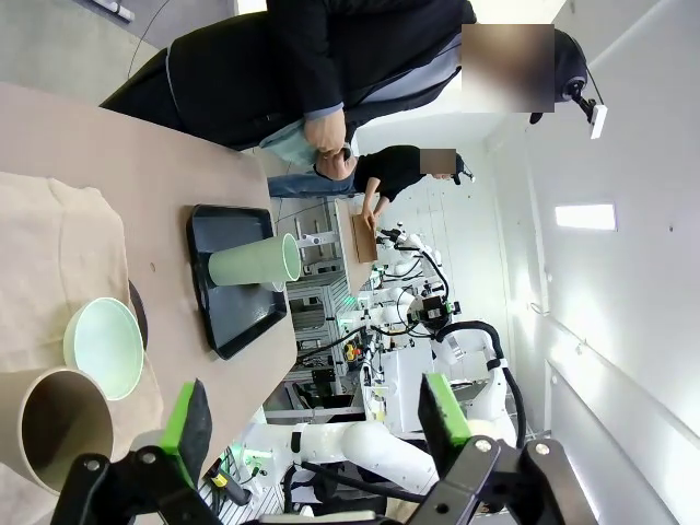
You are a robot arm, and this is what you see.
* **point column 60, row 291 camera depth:** 36 centimetres
* **real distance point column 289, row 404 to point column 282, row 398:** 9 centimetres
* **closer to viewer point column 289, row 404 vs point column 330, row 85:** Point column 330, row 85
* **point column 121, row 217 depth value:** 50 centimetres
